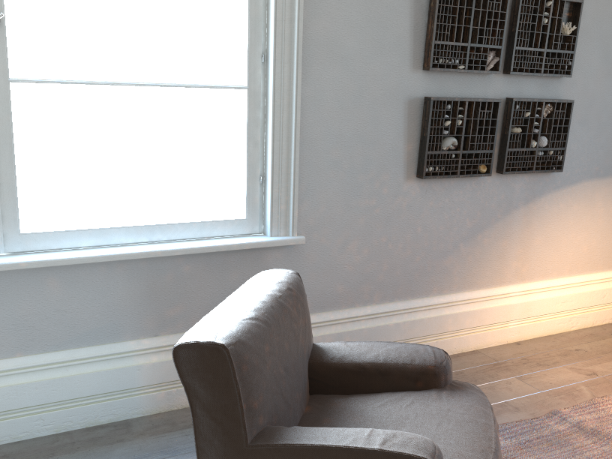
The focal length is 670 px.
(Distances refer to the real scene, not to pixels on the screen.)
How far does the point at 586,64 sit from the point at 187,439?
9.90 ft

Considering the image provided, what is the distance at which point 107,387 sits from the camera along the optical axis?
2.89 metres

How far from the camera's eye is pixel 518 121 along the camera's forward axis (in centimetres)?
365

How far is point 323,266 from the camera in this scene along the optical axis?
3.33 meters

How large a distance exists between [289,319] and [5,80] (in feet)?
4.66

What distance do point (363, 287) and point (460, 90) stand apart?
3.78ft

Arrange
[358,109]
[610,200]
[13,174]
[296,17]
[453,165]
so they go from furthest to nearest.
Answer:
[610,200] → [453,165] → [358,109] → [296,17] → [13,174]

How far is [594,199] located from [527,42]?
3.86 ft

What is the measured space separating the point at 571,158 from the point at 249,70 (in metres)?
2.12

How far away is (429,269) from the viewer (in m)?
3.64

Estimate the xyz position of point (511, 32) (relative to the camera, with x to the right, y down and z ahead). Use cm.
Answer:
(109, -104, 352)

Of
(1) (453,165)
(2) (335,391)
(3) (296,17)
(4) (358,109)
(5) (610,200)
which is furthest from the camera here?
(5) (610,200)

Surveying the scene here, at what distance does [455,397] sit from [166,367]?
136 centimetres

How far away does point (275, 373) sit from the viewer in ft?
6.66

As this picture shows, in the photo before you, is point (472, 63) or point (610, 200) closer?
point (472, 63)

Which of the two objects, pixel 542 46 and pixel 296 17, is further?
pixel 542 46

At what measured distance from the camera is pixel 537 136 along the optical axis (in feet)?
12.2

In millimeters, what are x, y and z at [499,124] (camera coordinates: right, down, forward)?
(1069, -580, 3662)

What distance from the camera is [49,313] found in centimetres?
276

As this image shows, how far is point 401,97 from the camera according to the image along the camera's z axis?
3.33 meters

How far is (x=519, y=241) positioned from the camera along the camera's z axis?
392 cm

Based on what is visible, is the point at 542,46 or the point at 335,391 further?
the point at 542,46

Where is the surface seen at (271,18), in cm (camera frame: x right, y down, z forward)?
(-15, -93, 294)
